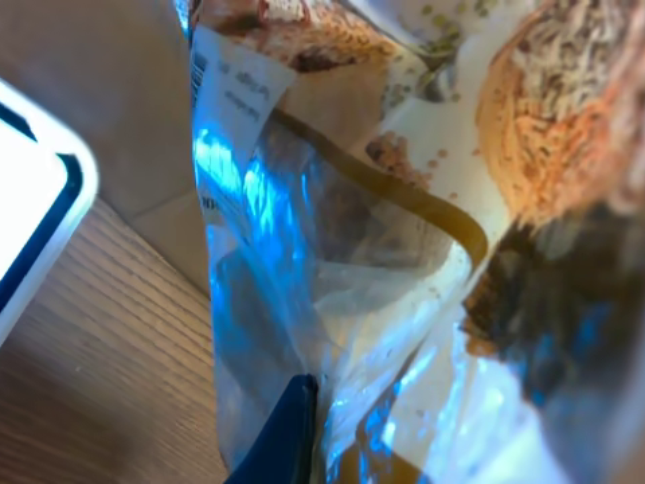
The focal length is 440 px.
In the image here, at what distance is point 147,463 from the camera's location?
26.3 cm

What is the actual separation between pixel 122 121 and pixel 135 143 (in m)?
0.015

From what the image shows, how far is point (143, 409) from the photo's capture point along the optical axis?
269 mm

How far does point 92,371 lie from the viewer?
25.1 cm

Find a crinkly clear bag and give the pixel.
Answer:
(436, 230)

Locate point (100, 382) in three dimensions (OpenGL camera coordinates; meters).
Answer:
(-0.130, -0.082, -0.253)

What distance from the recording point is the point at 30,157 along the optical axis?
17.2cm

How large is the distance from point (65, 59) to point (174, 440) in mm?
238

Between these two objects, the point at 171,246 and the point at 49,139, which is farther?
the point at 171,246

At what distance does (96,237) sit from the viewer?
27.2 centimetres

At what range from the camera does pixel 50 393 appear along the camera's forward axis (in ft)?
0.757

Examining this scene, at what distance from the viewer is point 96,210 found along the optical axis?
276 mm

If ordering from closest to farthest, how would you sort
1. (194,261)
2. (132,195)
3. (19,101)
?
(19,101), (132,195), (194,261)

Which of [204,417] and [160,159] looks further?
[204,417]

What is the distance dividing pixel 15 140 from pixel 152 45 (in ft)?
0.290

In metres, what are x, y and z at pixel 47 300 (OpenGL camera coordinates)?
(-0.153, -0.032, -0.241)

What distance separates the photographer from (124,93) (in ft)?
0.818

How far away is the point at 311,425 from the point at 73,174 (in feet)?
0.537
